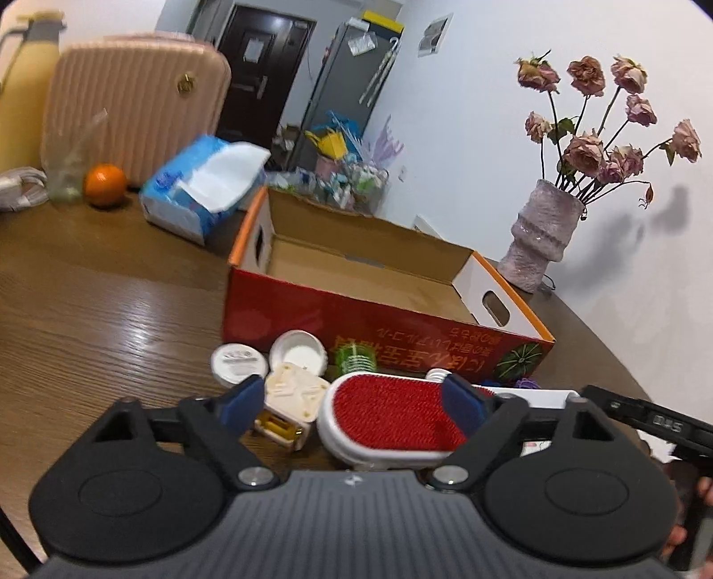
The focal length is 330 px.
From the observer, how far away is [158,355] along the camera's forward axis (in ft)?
0.699

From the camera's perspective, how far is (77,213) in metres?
0.314

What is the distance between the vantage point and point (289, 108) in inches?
157.85

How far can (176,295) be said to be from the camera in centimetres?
27.4

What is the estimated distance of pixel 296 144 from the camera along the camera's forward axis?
9.494 feet

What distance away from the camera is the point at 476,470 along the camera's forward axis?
0.062 m

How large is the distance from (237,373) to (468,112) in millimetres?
1594

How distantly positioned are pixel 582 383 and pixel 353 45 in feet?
9.998

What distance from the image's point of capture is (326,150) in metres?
2.504

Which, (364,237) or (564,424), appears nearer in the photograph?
(564,424)

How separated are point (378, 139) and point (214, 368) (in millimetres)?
2560

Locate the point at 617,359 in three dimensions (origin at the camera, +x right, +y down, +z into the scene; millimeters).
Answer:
(603, 143, 581)

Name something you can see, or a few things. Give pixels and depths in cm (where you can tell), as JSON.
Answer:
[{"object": "red lint brush", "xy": [388, 417], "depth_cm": 17.4}, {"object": "yellow flask", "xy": [22, 89]}, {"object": "blue tissue pack", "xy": [201, 187], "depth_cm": 33.9}, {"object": "pink suitcase", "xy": [134, 98], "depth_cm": 33.1}, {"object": "cream plug adapter", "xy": [292, 392], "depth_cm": 19.7}]

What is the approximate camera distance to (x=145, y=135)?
1.209 ft

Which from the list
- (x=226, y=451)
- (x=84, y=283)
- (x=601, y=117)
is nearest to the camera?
(x=226, y=451)

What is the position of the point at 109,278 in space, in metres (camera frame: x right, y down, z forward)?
(-0.233, -0.018, 0.253)

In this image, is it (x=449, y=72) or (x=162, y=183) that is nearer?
(x=162, y=183)

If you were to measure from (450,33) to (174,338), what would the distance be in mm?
2273
